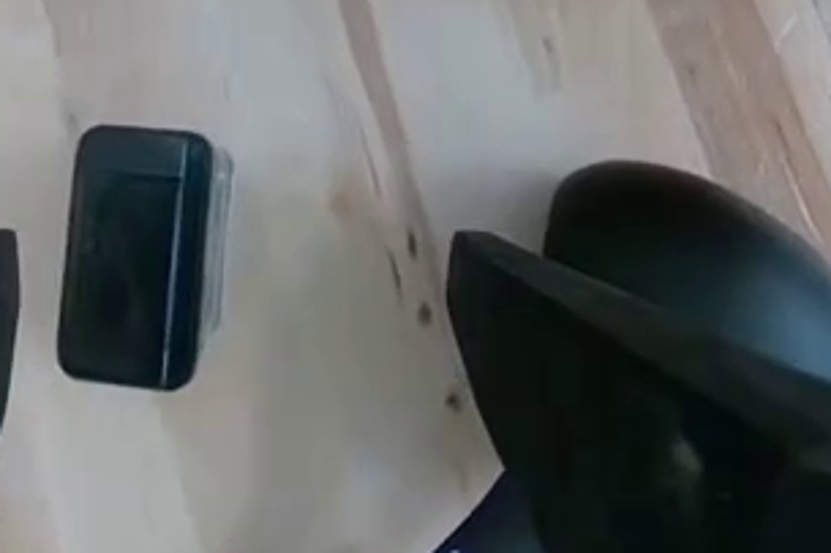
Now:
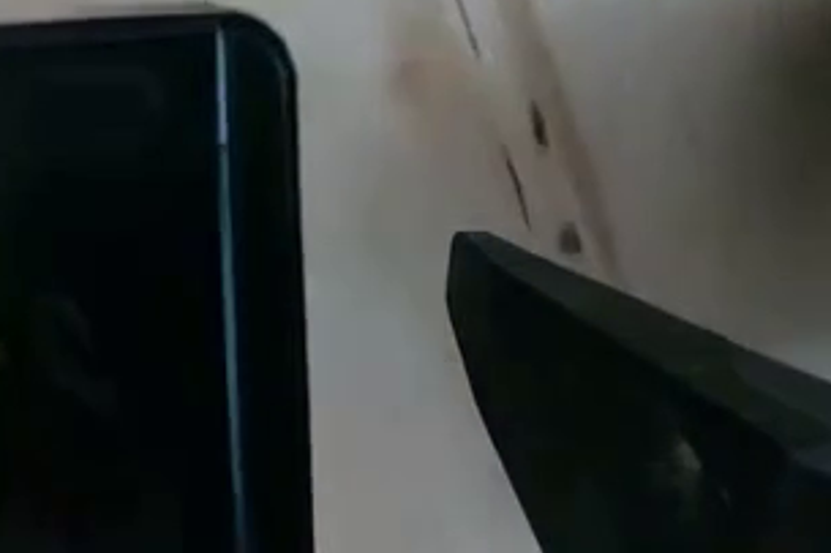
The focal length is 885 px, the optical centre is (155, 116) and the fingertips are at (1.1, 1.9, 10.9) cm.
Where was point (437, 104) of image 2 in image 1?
[354, 221]
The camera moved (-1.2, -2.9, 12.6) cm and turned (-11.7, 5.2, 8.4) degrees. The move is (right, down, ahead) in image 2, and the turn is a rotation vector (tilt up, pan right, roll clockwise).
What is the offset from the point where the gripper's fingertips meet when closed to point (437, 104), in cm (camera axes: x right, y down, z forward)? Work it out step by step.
Match in image 1: (354, 221)
Lens distortion: small
Corrected for the turn = (354, 221) rotated by (11.7, -5.2, -8.4) degrees = (271, 16)
Parallax in x = 271 - 437 = -166 px
Pixels from centre = 271 - 155 = 116 px
Depth = (focal length * move right - pixels from centre * move ahead) / parallax = (885 * (-1.2) - 116 * 12.6) / (-166) = (-1062 - 1461.6) / (-166) = -2523.6 / (-166) = 15.2 cm
Right of the camera = (x - centre x) * depth / focal length = (437 - 155) * 15.2 / 885 = 4.8 cm
Down from the camera = (y - centre y) * depth / focal length = (104 - 116) * 15.2 / 885 = -0.2 cm
From the fingertips = (right, down, depth) - fingertips = (4.8, -0.2, 15.2) - (1.1, 1.9, 10.9) = (3.7, -2.1, 4.3) cm
Between the fingers? no
